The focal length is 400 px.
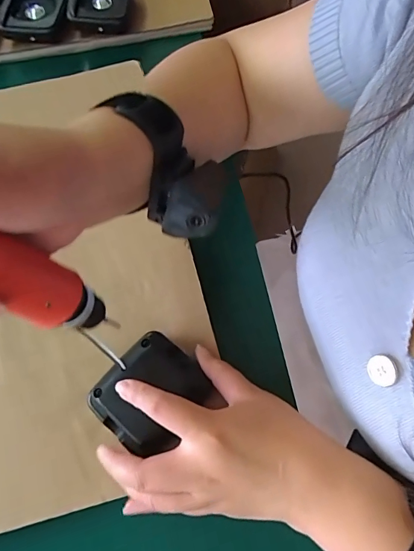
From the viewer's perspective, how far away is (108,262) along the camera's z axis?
0.325 meters

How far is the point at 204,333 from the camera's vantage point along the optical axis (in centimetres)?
32.1

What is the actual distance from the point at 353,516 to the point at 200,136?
11.39 inches

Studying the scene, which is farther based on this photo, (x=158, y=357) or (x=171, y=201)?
(x=158, y=357)

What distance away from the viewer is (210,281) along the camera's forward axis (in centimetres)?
33.1

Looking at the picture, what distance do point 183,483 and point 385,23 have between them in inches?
11.52

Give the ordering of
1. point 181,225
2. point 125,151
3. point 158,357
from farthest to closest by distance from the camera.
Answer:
point 158,357
point 181,225
point 125,151

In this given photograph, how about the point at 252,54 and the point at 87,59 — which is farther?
the point at 87,59

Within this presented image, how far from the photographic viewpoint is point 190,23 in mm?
437

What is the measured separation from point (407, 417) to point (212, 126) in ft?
0.830

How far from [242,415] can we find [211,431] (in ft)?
0.082

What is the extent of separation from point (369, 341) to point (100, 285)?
0.207 meters

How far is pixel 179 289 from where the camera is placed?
0.330 metres

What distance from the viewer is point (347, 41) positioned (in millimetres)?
236

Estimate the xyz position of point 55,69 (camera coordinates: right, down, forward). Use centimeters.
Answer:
(-18.0, -24.7, 47.2)

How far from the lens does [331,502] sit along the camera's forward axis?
0.234m

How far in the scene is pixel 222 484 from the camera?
239 millimetres

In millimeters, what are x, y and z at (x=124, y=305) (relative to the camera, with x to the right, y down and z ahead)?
(-67, 24, 326)

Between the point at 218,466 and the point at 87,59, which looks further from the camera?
the point at 87,59

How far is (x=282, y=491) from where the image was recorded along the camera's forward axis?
0.237 m

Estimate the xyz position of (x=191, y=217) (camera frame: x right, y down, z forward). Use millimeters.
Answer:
(-8, -33, 224)

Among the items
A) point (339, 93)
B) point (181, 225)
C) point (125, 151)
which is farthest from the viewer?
point (339, 93)

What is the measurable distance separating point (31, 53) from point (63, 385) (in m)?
0.371
